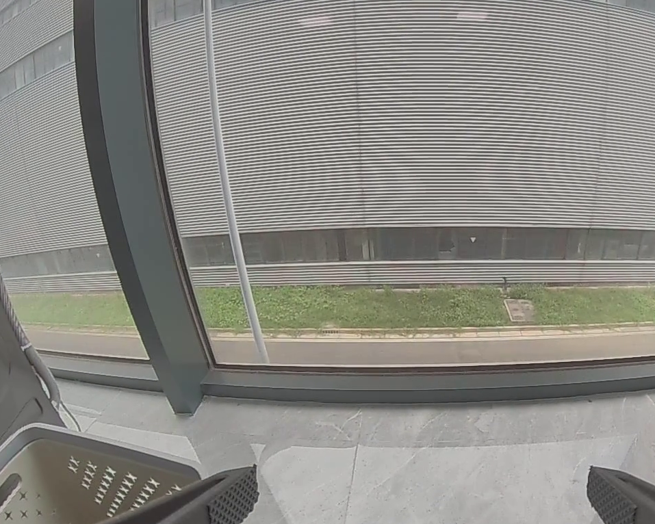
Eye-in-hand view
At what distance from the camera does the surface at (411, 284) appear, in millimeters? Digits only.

838

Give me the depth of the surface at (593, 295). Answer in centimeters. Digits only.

73.9

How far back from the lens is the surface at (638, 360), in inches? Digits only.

29.5

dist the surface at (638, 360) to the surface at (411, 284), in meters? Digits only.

0.723

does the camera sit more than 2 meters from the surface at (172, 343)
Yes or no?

no

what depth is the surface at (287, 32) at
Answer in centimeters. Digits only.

69.2

